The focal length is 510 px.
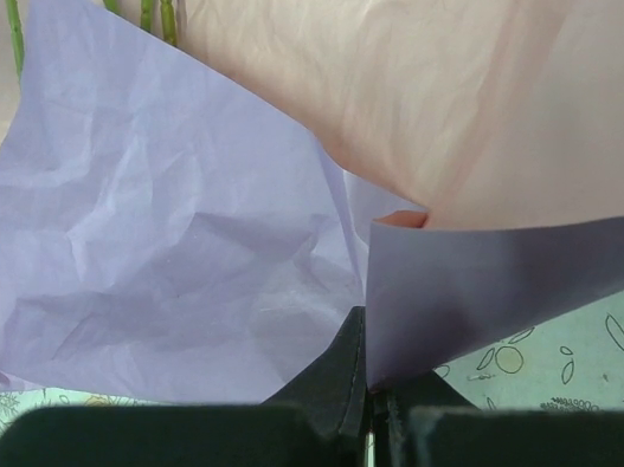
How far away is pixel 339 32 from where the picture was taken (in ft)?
0.653

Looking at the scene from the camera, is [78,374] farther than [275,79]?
Yes

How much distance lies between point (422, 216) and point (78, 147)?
0.170 meters

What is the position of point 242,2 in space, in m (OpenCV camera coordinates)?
(-0.029, -0.098, 0.227)

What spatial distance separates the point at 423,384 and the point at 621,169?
10.3cm

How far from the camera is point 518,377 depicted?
16.0 centimetres

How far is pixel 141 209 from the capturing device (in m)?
0.242

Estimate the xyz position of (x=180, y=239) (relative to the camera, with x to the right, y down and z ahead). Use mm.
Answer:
(-56, 3, 231)

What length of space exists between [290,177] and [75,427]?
169 millimetres

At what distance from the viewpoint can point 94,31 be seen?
242mm

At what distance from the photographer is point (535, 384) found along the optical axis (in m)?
0.157

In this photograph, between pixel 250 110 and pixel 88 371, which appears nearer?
pixel 250 110

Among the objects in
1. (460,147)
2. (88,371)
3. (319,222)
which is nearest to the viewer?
(460,147)

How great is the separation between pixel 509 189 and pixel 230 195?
11.1 cm

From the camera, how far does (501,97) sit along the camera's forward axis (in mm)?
163

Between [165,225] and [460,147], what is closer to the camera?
[460,147]

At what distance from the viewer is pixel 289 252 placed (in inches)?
7.91

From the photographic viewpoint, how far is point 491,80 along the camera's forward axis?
6.51 inches

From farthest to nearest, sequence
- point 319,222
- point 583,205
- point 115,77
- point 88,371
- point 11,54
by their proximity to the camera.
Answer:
point 11,54
point 88,371
point 115,77
point 319,222
point 583,205

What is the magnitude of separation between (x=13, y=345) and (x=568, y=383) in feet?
0.909

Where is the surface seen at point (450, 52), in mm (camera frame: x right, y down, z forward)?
(48, -62, 173)

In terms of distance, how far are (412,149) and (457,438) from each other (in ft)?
0.522

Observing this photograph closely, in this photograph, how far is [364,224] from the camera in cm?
18.1
